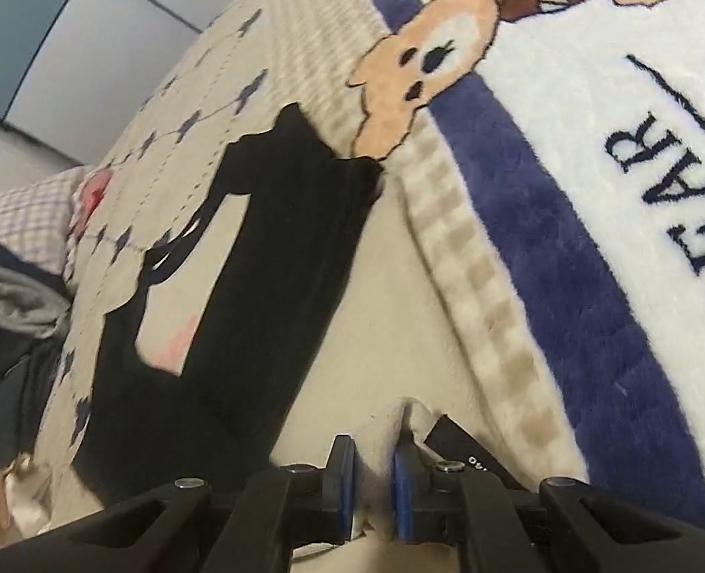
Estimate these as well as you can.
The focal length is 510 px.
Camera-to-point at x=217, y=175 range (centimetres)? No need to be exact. 40cm.
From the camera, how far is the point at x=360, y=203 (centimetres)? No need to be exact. 24cm.
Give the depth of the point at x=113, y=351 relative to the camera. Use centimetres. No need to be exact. 43cm.
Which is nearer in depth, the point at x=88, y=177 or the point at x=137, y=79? The point at x=88, y=177.
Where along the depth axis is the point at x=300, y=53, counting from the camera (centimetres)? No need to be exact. 47cm.
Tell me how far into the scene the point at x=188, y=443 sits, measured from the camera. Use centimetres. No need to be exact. 27cm.
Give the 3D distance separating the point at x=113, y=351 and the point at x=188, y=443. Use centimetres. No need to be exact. 20cm.
